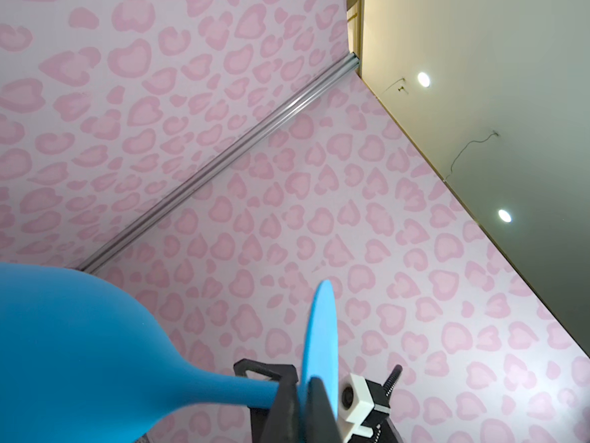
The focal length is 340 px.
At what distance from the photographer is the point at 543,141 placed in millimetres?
2033

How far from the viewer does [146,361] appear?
0.414 ft

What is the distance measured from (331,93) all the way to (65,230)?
74.6 cm

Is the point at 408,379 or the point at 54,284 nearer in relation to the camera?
the point at 54,284

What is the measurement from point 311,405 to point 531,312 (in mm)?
921

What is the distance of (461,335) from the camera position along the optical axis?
2.697 ft

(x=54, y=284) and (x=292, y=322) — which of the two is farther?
(x=292, y=322)

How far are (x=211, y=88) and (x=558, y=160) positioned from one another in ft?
7.277

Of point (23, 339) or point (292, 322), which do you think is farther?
point (292, 322)

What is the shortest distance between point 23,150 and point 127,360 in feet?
1.980

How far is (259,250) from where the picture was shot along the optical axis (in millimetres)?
924

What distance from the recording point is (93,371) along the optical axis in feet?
0.391

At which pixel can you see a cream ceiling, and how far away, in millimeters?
(507,6), 1705 millimeters

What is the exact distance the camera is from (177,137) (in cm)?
77.0

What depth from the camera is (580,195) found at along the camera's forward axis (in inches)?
80.04

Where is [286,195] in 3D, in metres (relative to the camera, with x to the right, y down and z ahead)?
(-0.023, -0.068, 0.928)

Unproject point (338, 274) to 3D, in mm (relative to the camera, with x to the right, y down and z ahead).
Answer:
(112, 128, 887)

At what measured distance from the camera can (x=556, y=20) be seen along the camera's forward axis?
1.534 metres
